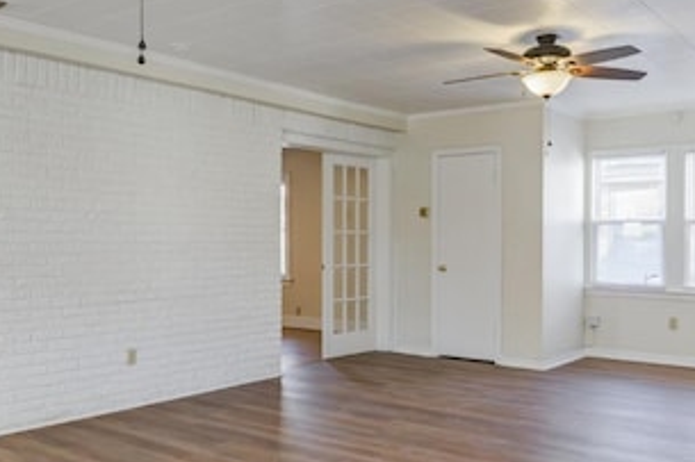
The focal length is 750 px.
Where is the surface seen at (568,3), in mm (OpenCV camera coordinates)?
(1255, -1291, 4329)

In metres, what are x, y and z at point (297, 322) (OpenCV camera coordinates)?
(-0.73, 1.32, 10.73)

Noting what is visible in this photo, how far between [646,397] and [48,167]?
4.76 meters

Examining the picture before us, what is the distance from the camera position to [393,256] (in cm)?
834

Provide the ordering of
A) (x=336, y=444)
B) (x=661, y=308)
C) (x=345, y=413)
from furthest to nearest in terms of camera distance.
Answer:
1. (x=661, y=308)
2. (x=345, y=413)
3. (x=336, y=444)

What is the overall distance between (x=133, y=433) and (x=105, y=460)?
0.59 meters

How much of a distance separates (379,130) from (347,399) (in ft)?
10.5

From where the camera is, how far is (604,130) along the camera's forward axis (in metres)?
8.09

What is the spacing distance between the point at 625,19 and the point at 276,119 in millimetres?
3120

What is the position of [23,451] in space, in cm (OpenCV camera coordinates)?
(-189, 130, 432)

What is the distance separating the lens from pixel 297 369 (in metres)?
7.08

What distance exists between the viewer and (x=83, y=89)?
17.1 ft

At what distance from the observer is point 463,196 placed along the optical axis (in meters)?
7.78

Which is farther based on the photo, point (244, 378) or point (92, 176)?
point (244, 378)

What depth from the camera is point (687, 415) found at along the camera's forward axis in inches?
208

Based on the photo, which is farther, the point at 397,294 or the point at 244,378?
the point at 397,294

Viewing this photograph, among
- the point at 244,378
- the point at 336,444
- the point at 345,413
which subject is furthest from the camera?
the point at 244,378

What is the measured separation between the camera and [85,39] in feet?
16.7

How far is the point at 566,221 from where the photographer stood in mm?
7743

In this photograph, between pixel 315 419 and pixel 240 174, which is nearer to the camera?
pixel 315 419

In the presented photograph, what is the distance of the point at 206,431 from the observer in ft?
15.7

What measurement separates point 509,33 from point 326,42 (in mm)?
1220

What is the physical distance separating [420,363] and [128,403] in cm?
313
